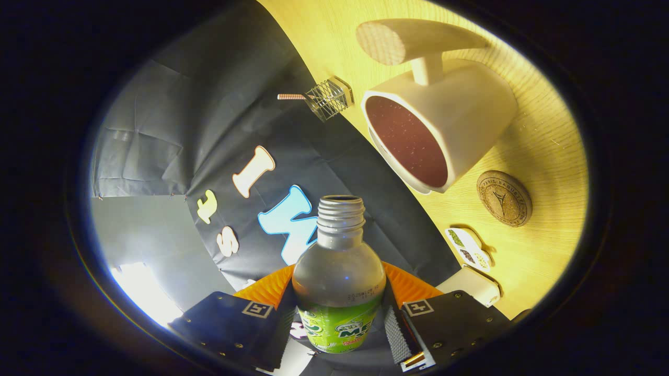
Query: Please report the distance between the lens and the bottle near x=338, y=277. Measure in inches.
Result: 3.5 inches
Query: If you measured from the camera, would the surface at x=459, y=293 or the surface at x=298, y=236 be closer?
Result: the surface at x=459, y=293
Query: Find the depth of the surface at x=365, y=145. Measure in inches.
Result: 25.6 inches
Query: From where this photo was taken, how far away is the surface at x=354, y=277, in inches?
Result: 3.5 inches
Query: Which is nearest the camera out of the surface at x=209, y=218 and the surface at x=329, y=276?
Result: the surface at x=329, y=276
